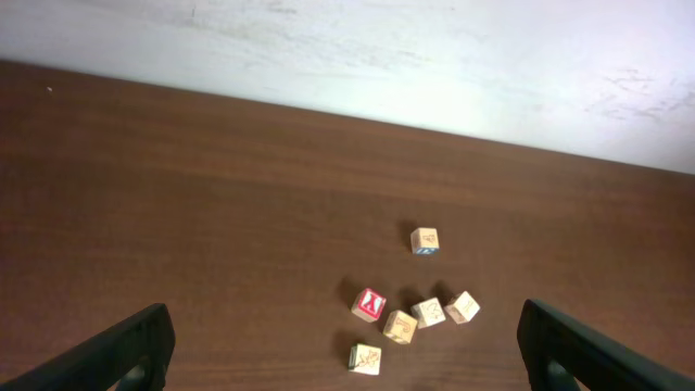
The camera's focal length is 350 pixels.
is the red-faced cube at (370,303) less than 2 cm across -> nope
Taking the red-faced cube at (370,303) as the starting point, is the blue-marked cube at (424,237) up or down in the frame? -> up
